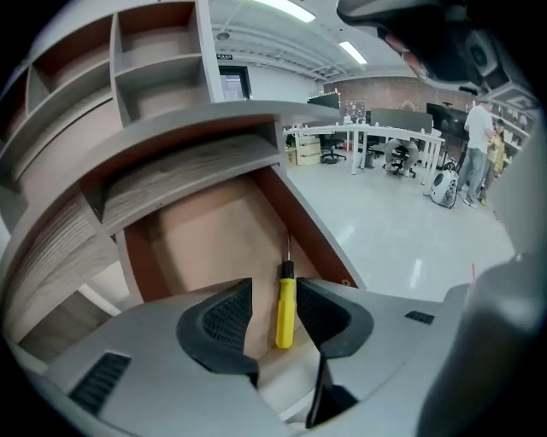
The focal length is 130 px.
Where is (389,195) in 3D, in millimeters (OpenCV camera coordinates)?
(1467, -262, 1298)

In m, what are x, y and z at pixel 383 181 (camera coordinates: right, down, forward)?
(1.744, -0.560, 1.644)

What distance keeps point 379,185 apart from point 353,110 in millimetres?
1336

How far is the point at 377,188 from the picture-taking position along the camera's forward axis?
149.6cm

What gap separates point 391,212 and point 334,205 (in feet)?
2.040

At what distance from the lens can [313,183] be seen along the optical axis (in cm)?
187.9

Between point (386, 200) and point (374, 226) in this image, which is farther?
point (386, 200)

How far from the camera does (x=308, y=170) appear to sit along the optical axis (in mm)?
2492

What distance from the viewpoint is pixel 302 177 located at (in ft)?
7.072

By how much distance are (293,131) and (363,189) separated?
1.920 metres

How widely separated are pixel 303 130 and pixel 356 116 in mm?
1025

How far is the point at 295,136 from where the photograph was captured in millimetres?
2619

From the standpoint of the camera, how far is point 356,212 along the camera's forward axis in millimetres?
1156

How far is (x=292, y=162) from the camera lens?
2.856 metres

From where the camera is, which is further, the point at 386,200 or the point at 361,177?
the point at 361,177

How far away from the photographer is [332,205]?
1327mm

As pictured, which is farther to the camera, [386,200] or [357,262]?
[386,200]
